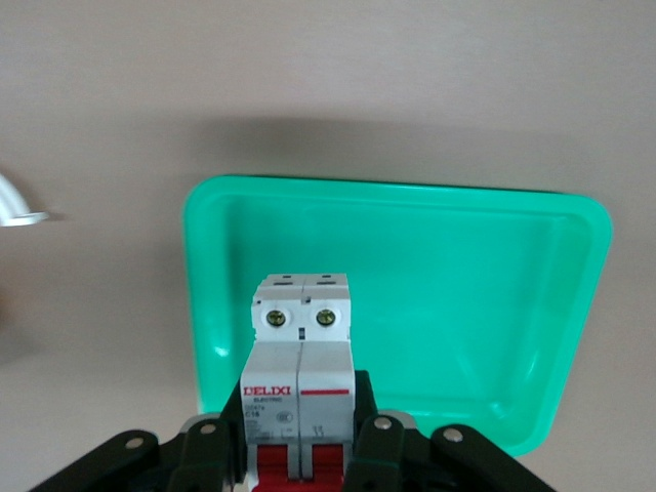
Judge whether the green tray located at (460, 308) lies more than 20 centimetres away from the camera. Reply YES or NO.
YES.
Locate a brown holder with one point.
Brown holder not found.
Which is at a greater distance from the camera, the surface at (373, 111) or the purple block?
Not in view.
